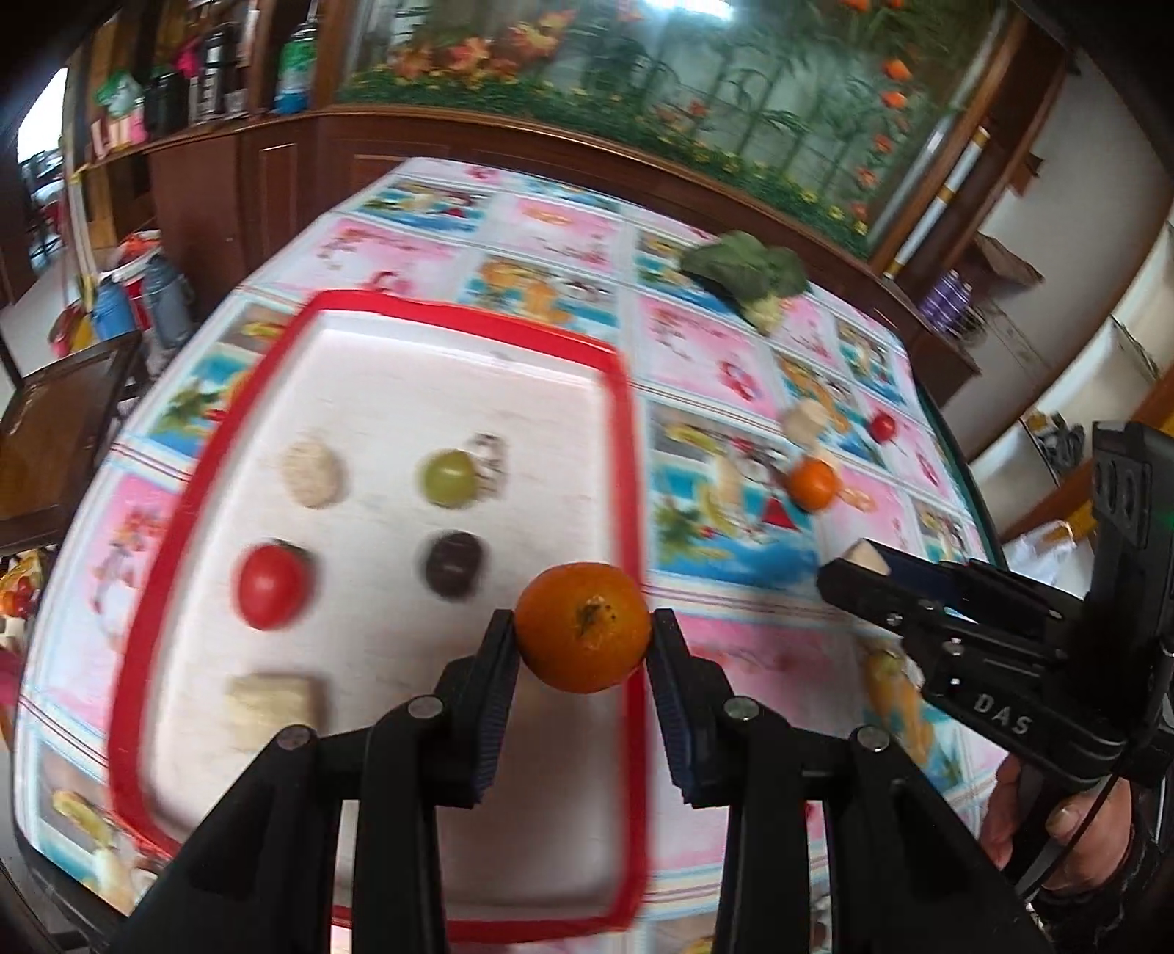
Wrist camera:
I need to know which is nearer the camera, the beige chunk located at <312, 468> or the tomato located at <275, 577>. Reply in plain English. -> The tomato is the nearer one.
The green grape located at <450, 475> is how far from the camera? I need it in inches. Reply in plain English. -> Somewhere near 7.4 in.
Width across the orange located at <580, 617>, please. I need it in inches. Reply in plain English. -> Around 1.3 in across.
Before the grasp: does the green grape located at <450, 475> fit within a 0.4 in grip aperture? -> No.
